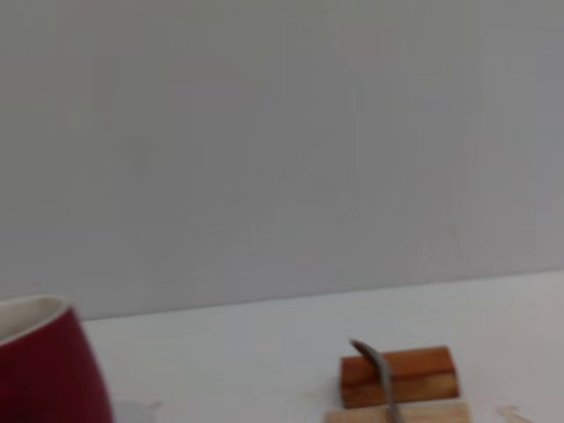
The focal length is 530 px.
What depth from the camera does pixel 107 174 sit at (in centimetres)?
46.3

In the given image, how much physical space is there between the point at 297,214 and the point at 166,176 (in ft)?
0.38

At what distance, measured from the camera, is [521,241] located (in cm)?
43.9

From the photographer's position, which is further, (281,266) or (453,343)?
(281,266)

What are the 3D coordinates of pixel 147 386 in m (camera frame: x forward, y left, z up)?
(0.350, 0.091, -0.113)

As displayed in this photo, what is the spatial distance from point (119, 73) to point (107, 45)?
2.3cm

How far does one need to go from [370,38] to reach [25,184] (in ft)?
1.05

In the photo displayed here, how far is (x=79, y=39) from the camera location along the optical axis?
1.415 feet

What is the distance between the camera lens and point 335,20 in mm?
406

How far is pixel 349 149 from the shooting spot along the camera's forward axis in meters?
0.43

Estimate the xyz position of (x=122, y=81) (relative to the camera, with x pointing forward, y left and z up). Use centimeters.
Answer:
(43.7, 13.5, 10.7)

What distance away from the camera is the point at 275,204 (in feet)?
1.48

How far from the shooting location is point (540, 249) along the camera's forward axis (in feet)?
1.44

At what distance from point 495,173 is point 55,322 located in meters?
0.34

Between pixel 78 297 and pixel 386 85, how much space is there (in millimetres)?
338

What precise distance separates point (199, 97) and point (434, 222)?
0.22 meters

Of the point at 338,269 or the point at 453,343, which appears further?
the point at 338,269

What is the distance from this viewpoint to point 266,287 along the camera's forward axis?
0.47m

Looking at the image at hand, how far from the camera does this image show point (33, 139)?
0.46 meters

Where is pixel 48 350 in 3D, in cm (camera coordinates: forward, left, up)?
(23.0, 10.2, -5.9)
